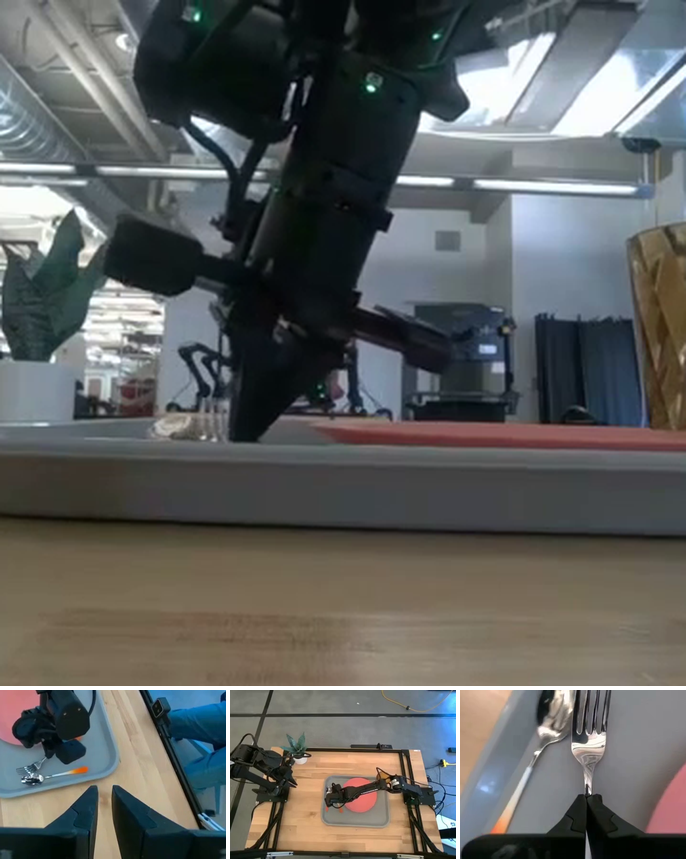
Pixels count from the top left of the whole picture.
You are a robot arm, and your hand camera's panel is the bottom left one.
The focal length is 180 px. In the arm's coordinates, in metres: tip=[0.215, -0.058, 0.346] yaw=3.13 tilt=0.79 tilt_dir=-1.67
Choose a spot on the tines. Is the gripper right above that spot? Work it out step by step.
Tines: pixel (27, 768)
Going straight down, the gripper lands at: (79, 831)
Offset right in the image ~ -0.143 m
Offset up in the image ~ 0.154 m
Image right, in the arm's axes = (cos(yaw), sin(yaw)) = (cos(3.13), sin(3.13)) = (-1.000, 0.012)
Image up, in the arm's axes = (-sin(yaw), cos(yaw)) = (-0.012, -1.000)
Move = offset right * image right + offset up * image up = -0.143 * (-1.000, 0.012) + 0.154 * (-0.012, -1.000) = (0.141, -0.156) m
Goal = tip + move = (0.215, -0.058) + (0.141, -0.156) = (0.356, -0.214) m
Distance to move = sqrt(0.141**2 + (-0.156)**2) = 0.210 m
Lined up (within 0.02 m)? 0.210 >= 0.02, so no
